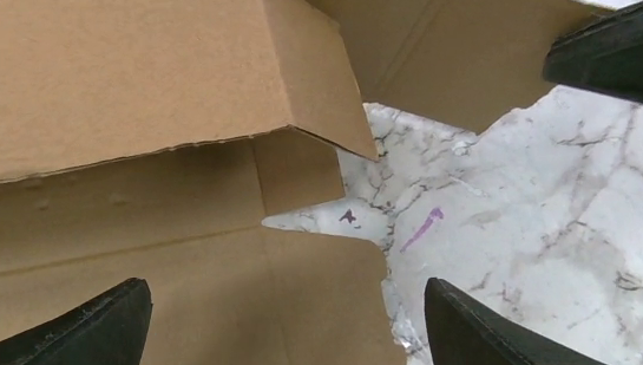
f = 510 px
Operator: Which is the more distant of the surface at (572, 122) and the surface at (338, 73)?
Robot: The surface at (572, 122)
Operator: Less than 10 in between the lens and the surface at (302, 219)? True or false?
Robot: True
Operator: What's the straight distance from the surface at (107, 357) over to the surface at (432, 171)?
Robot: About 6.2 in
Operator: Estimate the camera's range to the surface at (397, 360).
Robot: About 8.2 in
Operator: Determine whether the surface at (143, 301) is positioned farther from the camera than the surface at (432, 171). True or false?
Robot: False
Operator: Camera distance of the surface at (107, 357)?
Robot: About 4.4 in
